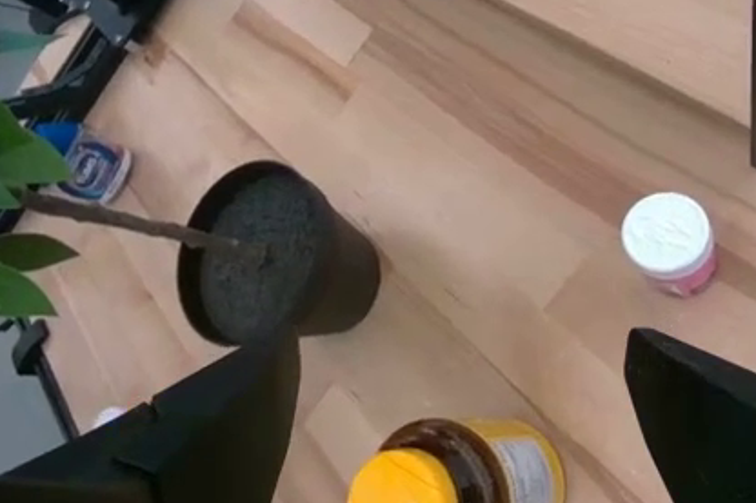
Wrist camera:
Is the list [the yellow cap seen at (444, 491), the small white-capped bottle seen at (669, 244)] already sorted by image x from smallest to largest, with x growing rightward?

yes

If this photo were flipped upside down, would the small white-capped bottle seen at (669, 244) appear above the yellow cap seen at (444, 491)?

no

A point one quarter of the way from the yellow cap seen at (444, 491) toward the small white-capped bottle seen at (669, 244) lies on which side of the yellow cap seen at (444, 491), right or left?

right

